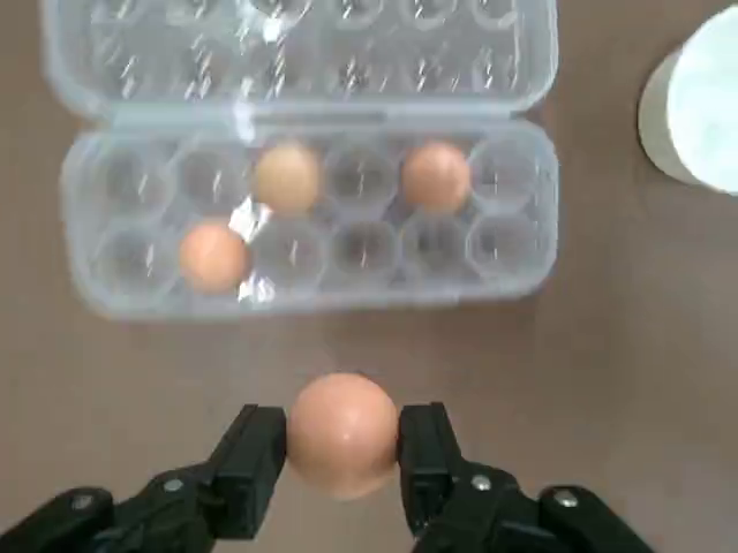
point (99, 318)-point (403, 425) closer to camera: point (403, 425)
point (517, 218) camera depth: 0.30 m
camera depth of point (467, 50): 0.29 m
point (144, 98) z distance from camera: 0.27 m
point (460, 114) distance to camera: 0.28 m
